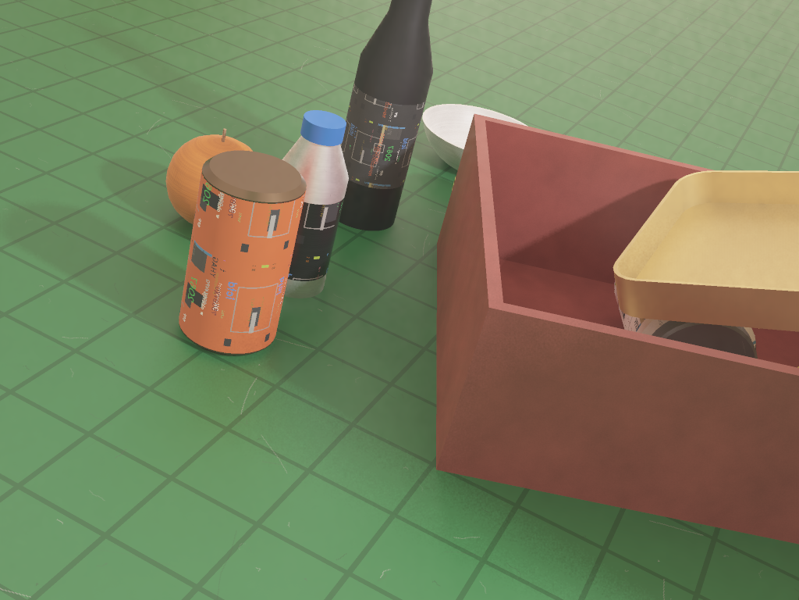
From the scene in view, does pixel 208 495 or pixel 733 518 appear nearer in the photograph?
pixel 208 495

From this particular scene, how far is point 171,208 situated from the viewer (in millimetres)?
868

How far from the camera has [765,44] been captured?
71.65 inches

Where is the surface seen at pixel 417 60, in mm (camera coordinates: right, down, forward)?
(14, -187, 846)

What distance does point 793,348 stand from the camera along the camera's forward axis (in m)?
0.907

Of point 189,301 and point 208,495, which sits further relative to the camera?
point 189,301

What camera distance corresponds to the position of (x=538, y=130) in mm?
866

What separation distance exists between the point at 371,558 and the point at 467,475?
0.103 m

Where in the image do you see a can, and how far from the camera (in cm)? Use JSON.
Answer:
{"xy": [240, 251], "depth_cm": 67.1}

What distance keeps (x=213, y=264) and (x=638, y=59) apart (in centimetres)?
104.5

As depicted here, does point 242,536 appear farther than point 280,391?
No

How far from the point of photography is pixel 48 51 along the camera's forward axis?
3.549 feet

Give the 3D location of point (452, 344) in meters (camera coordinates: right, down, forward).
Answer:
(0.035, 0.030, 0.712)

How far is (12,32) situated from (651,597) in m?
0.847

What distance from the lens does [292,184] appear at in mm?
675

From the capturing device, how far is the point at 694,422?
0.642 metres

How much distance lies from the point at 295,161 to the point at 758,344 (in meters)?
0.419

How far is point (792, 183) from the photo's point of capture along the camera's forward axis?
0.819m
